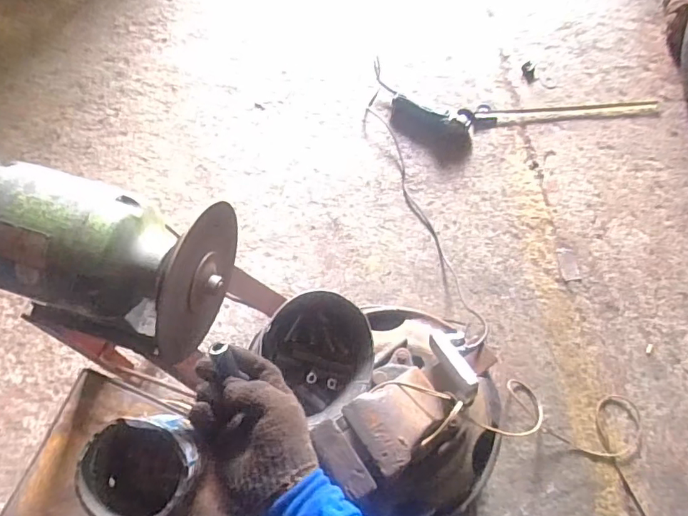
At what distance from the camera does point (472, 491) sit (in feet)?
3.791

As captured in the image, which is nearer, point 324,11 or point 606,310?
point 606,310

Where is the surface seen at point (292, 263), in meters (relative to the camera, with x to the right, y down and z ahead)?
(-0.162, 0.019, 1.546)

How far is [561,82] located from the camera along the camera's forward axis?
5.987ft

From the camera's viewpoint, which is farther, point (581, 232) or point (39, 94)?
point (39, 94)

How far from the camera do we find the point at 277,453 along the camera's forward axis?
1.516ft

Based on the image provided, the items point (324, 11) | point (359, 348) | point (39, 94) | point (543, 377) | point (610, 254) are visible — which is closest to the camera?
point (359, 348)

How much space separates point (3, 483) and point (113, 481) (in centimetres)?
61.6

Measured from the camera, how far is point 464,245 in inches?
62.00

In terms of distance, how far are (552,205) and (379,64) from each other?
2.740 feet

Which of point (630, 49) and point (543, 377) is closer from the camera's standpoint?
point (543, 377)

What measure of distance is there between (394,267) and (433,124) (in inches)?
20.20

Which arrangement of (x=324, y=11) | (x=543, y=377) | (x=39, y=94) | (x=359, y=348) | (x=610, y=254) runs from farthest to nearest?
1. (x=324, y=11)
2. (x=39, y=94)
3. (x=610, y=254)
4. (x=543, y=377)
5. (x=359, y=348)

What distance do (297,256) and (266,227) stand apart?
14.9cm

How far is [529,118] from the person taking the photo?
1776mm

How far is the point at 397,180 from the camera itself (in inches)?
65.09

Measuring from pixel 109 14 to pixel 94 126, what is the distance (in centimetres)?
54.5

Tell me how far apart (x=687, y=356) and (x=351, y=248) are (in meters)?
1.080

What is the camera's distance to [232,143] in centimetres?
170.3

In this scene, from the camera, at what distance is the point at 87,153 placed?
169.8cm

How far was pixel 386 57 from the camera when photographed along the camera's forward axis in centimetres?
192.1

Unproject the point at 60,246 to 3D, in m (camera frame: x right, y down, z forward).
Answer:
(-0.311, -0.013, 0.544)

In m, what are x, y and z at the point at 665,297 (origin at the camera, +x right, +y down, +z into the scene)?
(1.012, 0.125, 1.557)
